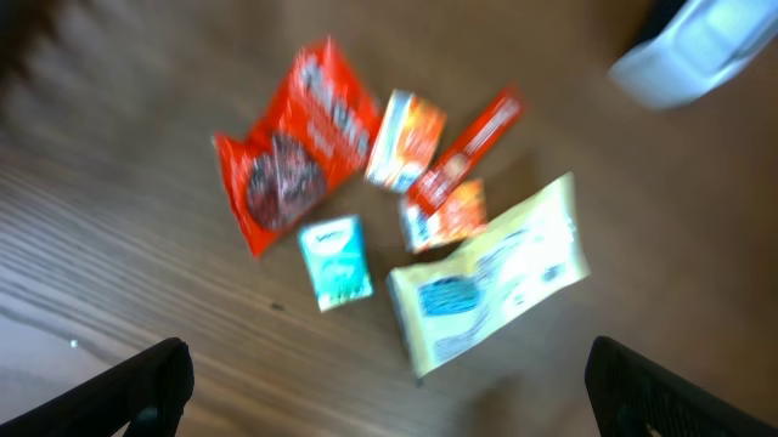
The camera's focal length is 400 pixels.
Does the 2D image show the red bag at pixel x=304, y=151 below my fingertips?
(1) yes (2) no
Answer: 2
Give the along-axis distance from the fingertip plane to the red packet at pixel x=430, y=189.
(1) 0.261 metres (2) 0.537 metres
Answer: 1
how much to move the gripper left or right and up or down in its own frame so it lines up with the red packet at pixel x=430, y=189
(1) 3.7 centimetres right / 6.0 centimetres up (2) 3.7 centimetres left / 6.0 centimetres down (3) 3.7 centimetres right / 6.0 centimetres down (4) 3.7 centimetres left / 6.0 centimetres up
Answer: 3
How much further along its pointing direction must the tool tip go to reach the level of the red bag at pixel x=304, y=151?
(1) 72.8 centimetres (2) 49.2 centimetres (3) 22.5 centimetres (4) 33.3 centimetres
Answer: 3
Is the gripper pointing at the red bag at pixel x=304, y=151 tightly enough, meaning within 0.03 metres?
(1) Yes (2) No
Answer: 2
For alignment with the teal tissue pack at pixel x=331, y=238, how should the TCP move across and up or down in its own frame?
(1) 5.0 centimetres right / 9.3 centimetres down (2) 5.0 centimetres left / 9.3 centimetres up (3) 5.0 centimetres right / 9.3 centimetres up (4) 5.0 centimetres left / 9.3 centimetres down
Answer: 4
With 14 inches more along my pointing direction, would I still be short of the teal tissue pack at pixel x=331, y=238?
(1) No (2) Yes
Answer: 1
